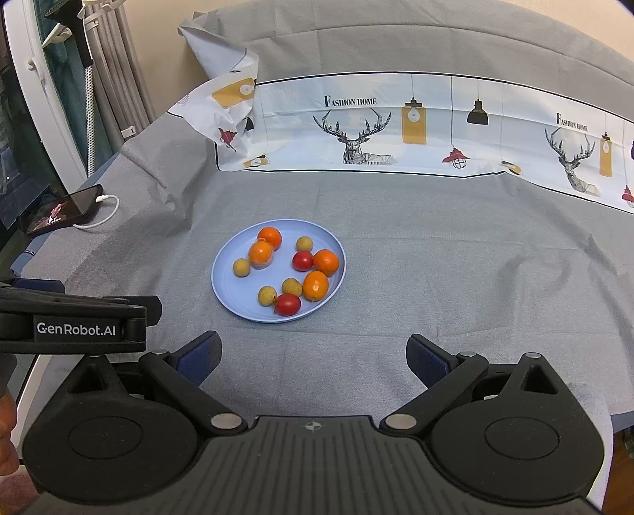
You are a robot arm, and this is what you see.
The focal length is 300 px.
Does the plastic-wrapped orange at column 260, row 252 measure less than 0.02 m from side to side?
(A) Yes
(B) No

B

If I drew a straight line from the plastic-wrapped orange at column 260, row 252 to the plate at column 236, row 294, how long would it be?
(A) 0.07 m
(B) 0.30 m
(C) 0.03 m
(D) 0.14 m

A

